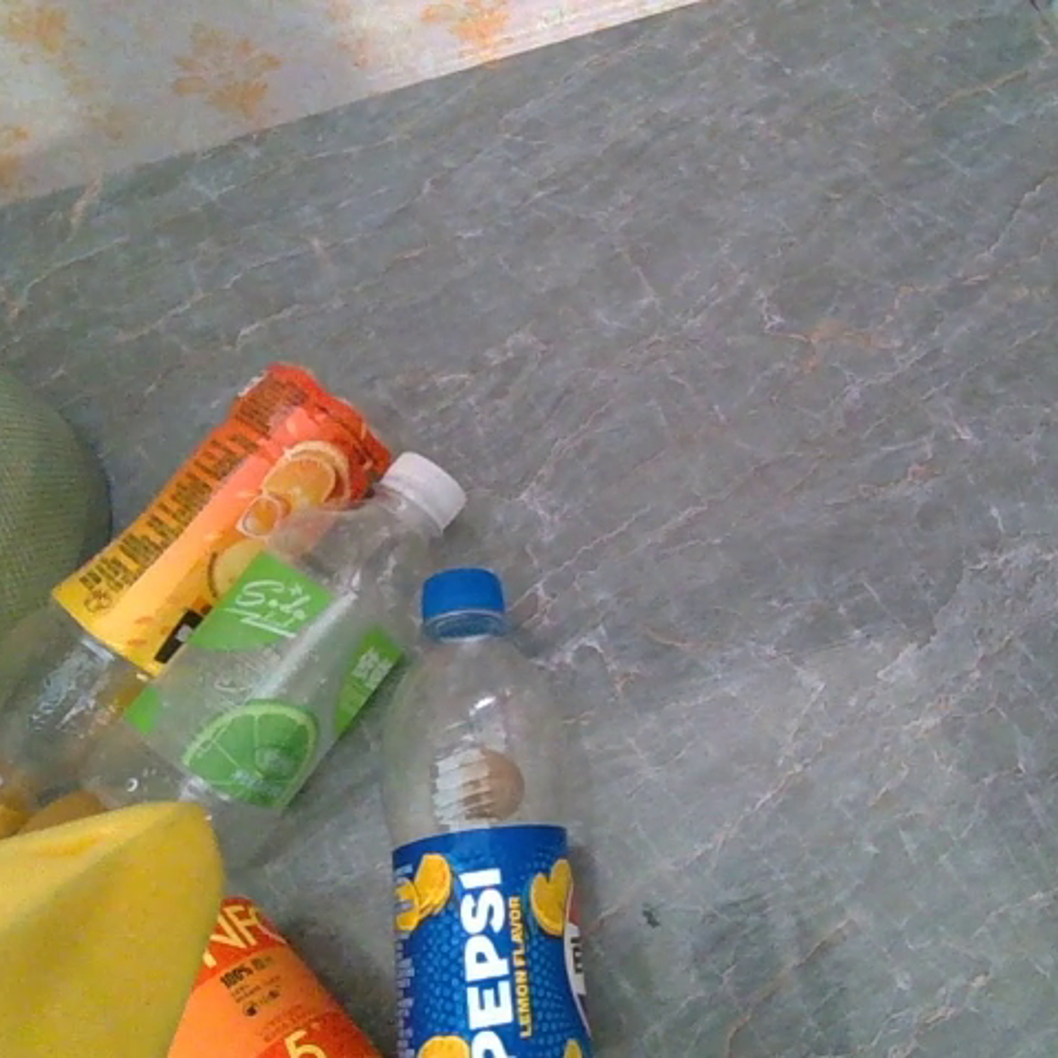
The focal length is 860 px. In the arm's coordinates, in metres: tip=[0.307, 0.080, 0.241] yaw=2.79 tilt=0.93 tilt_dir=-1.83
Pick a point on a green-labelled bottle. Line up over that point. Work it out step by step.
Green-labelled bottle: pixel (261, 686)
Spot straight below the gripper: (730, 920)
Error right in the picture ≈ -0.152 m
Error up in the picture ≈ 0.070 m
Picture right, in the arm's axes = (cos(yaw), sin(yaw)) = (cos(2.79), sin(2.79)) = (-0.939, 0.344)
Picture up, in the arm's axes = (-sin(yaw), cos(yaw)) = (-0.344, -0.939)
Move = error right × picture right + error up × picture up = -0.152 × (-0.939, 0.344) + 0.070 × (-0.344, -0.939) = (0.119, -0.118) m
New position = tip + move = (0.307, 0.080) + (0.119, -0.118) = (0.426, -0.038) m
Distance to move = √(0.119² + (-0.118)²) = 0.168 m
Lined up before the move (within 0.02 m)? 0.168 ≥ 0.02, so no
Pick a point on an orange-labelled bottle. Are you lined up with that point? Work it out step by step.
Orange-labelled bottle: pixel (203, 521)
Spot straight below the gripper: (730, 920)
Error right in the picture ≈ -0.187 m
Error up in the picture ≈ 0.134 m
Picture right, in the arm's axes = (cos(yaw), sin(yaw)) = (cos(2.79), sin(2.79)) = (-0.939, 0.344)
Picture up, in the arm's axes = (-sin(yaw), cos(yaw)) = (-0.344, -0.939)
Move = error right × picture right + error up × picture up = -0.187 × (-0.939, 0.344) + 0.134 × (-0.344, -0.939) = (0.129, -0.190) m
New position = tip + move = (0.307, 0.080) + (0.129, -0.190) = (0.436, -0.110) m
Distance to move = √(0.129² + (-0.190)²) = 0.230 m
Lined up (within 0.02 m)? 0.230 ≥ 0.02, so no
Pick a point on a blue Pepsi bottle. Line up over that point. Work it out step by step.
Blue Pepsi bottle: pixel (481, 838)
Spot straight below the gripper: (730, 920)
Error right in the picture ≈ -0.072 m
Error up in the picture ≈ 0.020 m
Picture right, in the arm's axes = (cos(yaw), sin(yaw)) = (cos(2.79), sin(2.79)) = (-0.939, 0.344)
Picture up, in the arm's axes = (-sin(yaw), cos(yaw)) = (-0.344, -0.939)
Move = error right × picture right + error up × picture up = -0.072 × (-0.939, 0.344) + 0.020 × (-0.344, -0.939) = (0.061, -0.044) m
New position = tip + move = (0.307, 0.080) + (0.061, -0.044) = (0.368, 0.036) m
Distance to move = √(0.061² + (-0.044)²) = 0.075 m
Lined up before the move (within 0.02 m)? 0.075 ≥ 0.02, so no
